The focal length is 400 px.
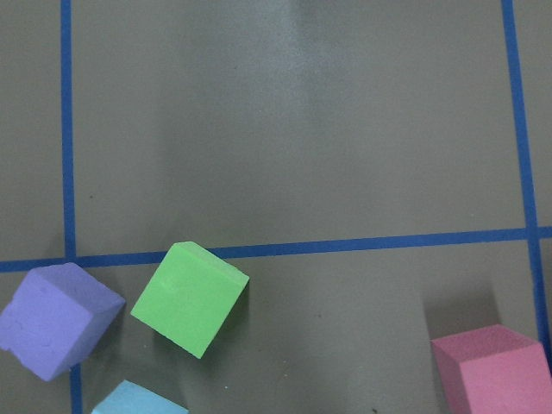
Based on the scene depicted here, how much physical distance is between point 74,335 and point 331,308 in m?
0.20

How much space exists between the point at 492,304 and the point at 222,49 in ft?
1.06

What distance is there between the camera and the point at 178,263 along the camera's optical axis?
0.943 feet

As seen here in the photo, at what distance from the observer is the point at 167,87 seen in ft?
1.17

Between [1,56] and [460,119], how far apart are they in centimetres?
41.7

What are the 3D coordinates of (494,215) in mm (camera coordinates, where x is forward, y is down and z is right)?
(340, 8, 187)

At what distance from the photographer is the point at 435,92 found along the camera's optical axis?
0.35 m

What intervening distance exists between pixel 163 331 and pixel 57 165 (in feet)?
0.61

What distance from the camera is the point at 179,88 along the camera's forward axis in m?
0.36

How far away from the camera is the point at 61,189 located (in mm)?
355

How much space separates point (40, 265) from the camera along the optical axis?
0.35 meters

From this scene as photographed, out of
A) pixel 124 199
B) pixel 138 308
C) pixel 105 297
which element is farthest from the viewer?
pixel 124 199

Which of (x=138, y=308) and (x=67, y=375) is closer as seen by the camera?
(x=138, y=308)

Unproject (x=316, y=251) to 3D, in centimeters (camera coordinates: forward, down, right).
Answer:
(34.3, 4.0, 3.5)

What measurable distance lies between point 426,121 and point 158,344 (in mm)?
303

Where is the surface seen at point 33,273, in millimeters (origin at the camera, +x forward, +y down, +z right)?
(293, 50, -179)

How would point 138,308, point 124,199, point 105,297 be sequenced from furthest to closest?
point 124,199, point 105,297, point 138,308

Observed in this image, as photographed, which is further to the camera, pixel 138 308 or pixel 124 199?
pixel 124 199

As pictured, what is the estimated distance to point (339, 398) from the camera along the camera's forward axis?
1.101 feet

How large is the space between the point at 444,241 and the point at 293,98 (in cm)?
18.0

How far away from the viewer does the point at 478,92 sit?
346 mm

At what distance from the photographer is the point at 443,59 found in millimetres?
349

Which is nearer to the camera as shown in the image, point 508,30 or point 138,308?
point 138,308
